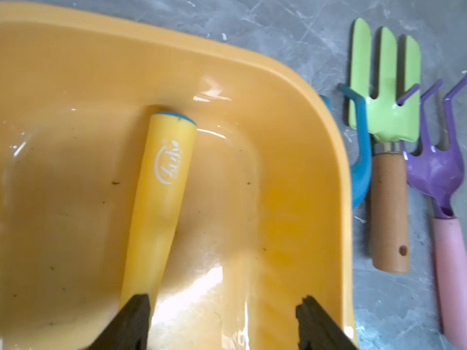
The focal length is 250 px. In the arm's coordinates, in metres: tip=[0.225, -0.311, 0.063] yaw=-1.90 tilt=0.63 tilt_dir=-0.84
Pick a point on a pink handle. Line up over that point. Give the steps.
Pink handle: at (462, 324)
Where the gripper would land: (187, 266)
Offset right in the image: about 0.228 m
Offset up in the image: about -0.062 m
Image right, in the arm's axes = (cos(yaw), sin(yaw)) = (cos(-1.90), sin(-1.90)) = (-0.323, -0.946)
Image up, in the arm's axes = (-sin(yaw), cos(yaw)) = (0.946, -0.323)
Move = offset right * image right + offset up * image up = 0.228 * (-0.323, -0.946) + (-0.062) * (0.946, -0.323) = (-0.132, -0.196) m
New position = tip + move = (0.225, -0.311) + (-0.132, -0.196) = (0.093, -0.507) m
Distance to move = sqrt((-0.132)^2 + (-0.196)^2) = 0.236 m
Lined up already (within 0.02 m)? 0.236 >= 0.02, so no
